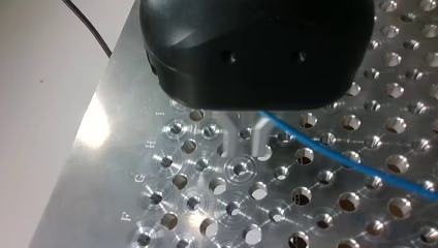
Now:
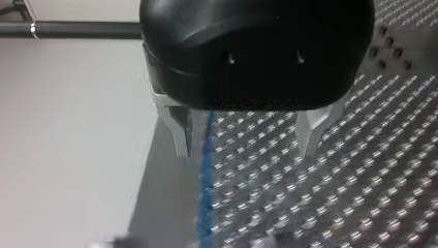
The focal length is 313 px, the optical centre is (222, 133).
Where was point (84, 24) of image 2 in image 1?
out of view
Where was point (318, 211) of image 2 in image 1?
out of view
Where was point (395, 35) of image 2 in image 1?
out of view
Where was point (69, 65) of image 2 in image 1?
out of view
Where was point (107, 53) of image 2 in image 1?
out of view
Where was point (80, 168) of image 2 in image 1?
out of view
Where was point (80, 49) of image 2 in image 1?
out of view
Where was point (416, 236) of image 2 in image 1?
out of view
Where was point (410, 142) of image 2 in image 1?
out of view
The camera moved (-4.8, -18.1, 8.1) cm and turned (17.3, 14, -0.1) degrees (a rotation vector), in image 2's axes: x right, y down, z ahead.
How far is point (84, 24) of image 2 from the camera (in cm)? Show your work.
Same point in image 1: out of view, so can't triangulate
Depth ≈ 52.4 cm
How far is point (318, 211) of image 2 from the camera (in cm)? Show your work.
Same point in image 1: out of view, so can't triangulate
Depth ≈ 24.0 cm
